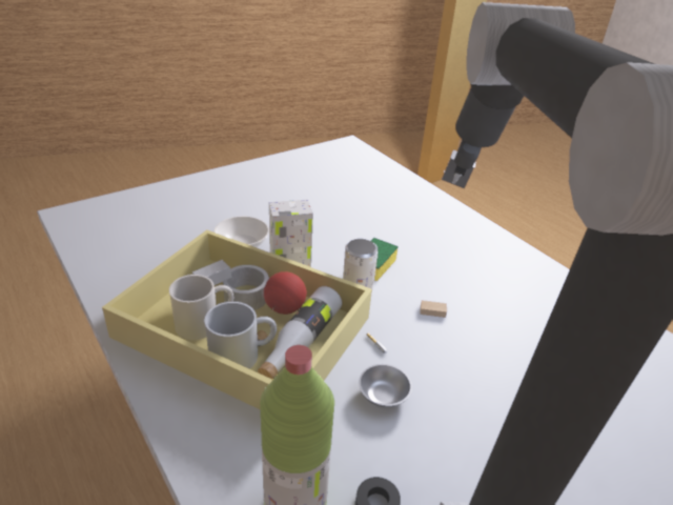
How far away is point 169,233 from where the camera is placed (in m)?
1.33

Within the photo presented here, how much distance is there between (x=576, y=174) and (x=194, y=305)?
2.535ft

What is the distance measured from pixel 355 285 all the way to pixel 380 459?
1.125 feet

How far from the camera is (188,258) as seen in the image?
1.17m

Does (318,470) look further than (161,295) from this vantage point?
No

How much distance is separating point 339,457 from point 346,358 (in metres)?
0.21

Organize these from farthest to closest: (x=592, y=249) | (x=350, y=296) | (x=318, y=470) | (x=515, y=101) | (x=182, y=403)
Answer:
(x=350, y=296), (x=182, y=403), (x=515, y=101), (x=318, y=470), (x=592, y=249)

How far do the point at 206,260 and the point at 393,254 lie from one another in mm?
420

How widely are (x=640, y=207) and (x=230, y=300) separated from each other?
868 mm

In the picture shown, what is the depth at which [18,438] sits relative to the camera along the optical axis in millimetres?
1893

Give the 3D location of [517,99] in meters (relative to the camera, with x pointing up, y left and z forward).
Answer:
(0.200, -0.237, 0.723)

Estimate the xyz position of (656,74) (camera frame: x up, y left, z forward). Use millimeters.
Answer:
(92, -166, 287)

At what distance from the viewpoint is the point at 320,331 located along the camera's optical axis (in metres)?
1.04

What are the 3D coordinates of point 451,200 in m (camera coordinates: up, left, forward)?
(0.144, -0.319, 1.536)

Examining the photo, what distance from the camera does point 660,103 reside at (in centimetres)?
27.5

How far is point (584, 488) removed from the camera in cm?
83.9

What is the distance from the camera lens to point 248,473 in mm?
828

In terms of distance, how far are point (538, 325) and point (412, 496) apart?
487mm

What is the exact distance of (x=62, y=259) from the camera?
1.23 metres

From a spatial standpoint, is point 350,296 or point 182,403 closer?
point 182,403

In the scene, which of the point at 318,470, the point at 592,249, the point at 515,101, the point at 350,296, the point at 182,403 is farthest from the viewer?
the point at 350,296

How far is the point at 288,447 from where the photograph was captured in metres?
0.63
